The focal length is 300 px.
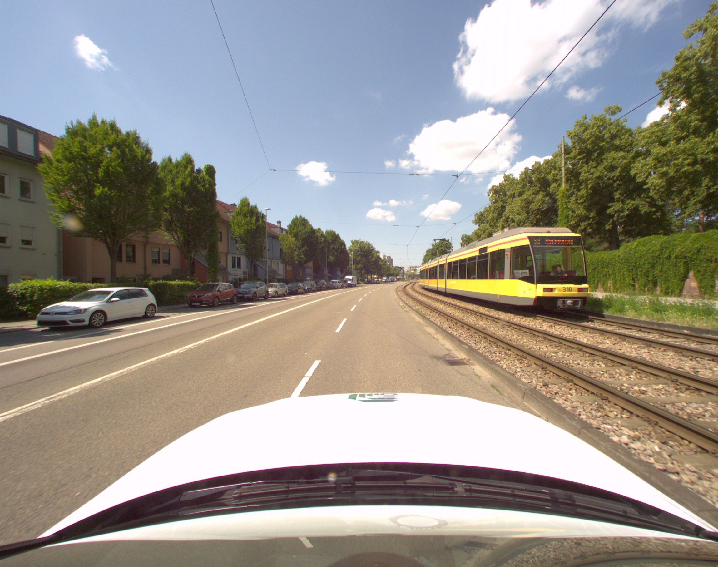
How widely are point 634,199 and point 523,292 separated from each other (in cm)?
2086

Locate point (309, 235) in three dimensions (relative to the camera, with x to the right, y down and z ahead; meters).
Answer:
(-8.56, -8.23, 52.87)

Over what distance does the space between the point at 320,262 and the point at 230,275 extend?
34447mm

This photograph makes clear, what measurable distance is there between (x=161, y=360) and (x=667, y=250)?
69.7ft

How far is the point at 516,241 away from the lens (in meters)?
11.5

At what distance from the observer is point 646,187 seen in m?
15.6

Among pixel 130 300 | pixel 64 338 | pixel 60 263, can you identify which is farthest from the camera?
pixel 60 263

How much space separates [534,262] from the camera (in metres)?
15.1

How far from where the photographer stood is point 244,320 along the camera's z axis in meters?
11.8

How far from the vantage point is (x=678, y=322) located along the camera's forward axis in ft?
26.1

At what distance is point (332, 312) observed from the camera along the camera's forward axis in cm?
1401

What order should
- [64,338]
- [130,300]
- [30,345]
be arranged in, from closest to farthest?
[30,345] < [64,338] < [130,300]

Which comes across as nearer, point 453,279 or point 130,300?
point 130,300

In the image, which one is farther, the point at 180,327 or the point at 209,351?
the point at 180,327

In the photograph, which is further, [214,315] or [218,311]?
[218,311]

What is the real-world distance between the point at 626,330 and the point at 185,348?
37.5 ft

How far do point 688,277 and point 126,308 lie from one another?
83.5 ft

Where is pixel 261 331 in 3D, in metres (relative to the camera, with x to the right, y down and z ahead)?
(-2.91, 1.39, 9.16)

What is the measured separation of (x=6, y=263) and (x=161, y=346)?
18.5 metres

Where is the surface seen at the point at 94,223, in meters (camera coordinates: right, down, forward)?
(-14.70, -3.31, 17.29)

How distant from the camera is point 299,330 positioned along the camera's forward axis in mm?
9135

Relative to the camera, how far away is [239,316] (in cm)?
1332

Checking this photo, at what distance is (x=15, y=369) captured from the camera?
5881 mm
